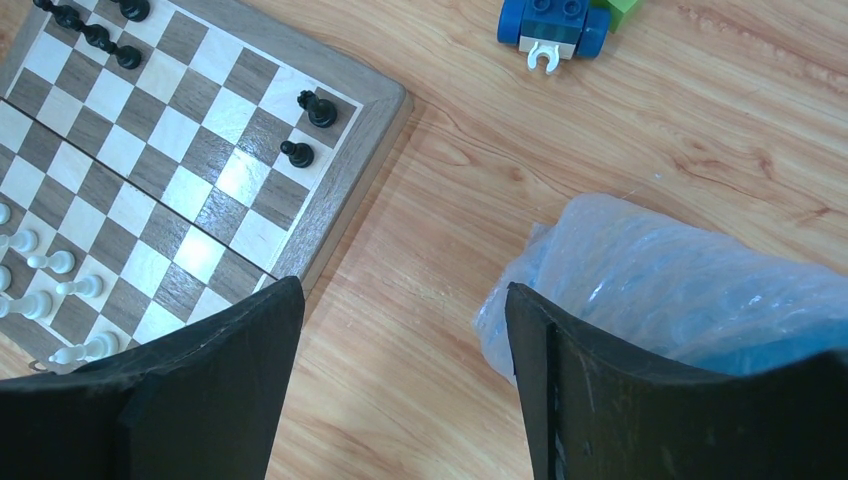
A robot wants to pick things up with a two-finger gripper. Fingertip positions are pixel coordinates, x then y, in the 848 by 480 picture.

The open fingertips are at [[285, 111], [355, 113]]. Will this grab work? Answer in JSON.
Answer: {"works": true}

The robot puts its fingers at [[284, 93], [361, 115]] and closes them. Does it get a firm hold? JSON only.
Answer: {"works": true}

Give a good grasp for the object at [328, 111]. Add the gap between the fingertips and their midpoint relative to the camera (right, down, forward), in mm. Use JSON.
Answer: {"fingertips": [[304, 135], [341, 87]], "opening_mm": 37, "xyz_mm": [-59, -77, 262]}

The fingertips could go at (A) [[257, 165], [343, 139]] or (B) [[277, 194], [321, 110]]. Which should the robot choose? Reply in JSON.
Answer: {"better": "A", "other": "blocked"}

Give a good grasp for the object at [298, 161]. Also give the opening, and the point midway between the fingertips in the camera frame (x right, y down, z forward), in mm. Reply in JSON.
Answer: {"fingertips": [[276, 136], [317, 170]], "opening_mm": 36, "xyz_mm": [-76, -53, 267]}

